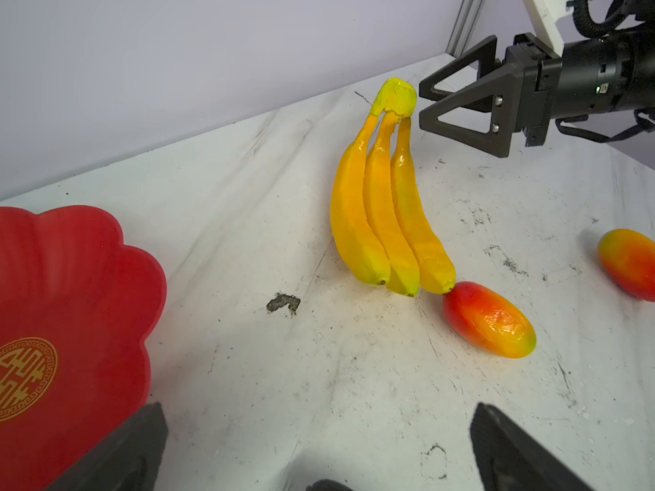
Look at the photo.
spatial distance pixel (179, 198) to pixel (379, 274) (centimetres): 25.1
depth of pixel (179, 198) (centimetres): 36.1
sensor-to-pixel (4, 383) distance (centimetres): 23.3
